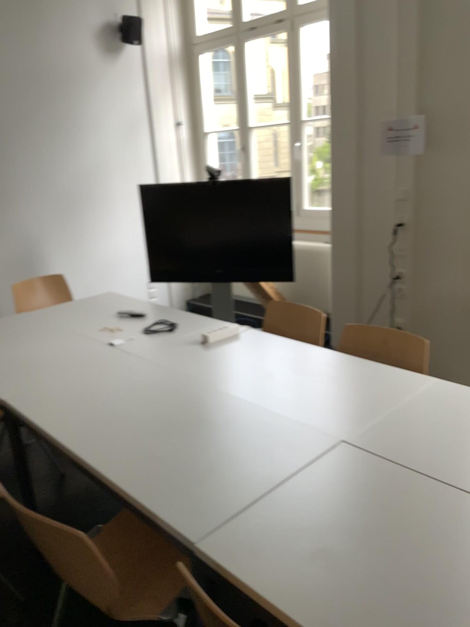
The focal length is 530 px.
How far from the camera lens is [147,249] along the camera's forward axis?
14.9 feet

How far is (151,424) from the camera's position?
180cm

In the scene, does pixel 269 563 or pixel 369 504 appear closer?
pixel 269 563

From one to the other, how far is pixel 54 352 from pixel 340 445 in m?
1.54

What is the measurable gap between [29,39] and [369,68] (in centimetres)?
269

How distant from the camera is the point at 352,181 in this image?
11.9ft

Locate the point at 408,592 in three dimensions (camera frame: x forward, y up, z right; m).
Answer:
(1.06, -0.58, 0.35)

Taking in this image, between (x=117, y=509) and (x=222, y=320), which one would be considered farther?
(x=222, y=320)

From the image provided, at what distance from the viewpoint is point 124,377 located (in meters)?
2.20

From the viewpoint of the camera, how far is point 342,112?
139 inches

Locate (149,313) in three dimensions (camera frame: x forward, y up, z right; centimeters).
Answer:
(310, -4, -50)

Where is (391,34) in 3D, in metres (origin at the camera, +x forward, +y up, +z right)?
(3.18, 1.64, 0.95)

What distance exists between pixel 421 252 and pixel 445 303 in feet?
1.20

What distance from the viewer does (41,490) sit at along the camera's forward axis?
2637mm

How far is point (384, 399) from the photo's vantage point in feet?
6.15

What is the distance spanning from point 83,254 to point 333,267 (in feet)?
7.51

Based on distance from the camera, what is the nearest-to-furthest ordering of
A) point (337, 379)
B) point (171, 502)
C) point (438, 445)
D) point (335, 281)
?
point (171, 502), point (438, 445), point (337, 379), point (335, 281)

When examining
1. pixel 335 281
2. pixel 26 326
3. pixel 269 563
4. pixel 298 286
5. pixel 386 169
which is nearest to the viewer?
pixel 269 563

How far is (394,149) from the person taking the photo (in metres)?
3.32

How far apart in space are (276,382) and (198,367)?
1.22 ft

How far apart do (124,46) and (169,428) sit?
164 inches

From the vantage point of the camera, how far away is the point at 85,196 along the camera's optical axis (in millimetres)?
4738

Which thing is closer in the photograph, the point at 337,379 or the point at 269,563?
the point at 269,563
